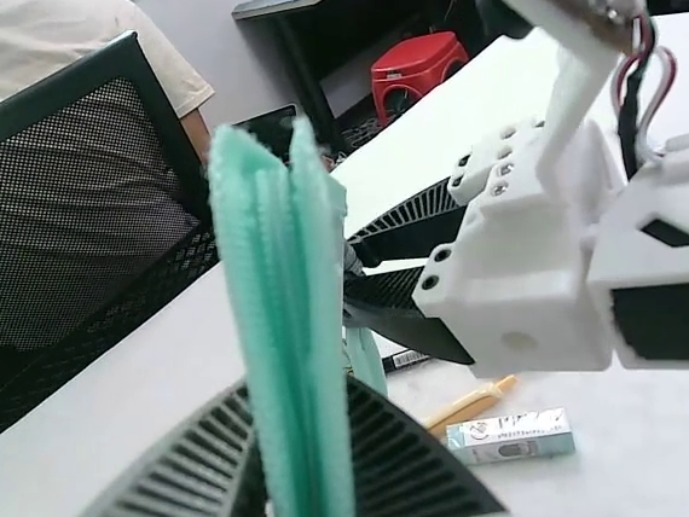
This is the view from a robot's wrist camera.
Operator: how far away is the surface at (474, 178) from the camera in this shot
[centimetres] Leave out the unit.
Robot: 17.5
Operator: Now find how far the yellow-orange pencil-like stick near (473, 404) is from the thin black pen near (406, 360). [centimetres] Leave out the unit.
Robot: 5.7
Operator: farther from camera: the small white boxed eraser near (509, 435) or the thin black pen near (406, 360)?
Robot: thin black pen
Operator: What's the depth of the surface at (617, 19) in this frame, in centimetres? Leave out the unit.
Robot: 10.9
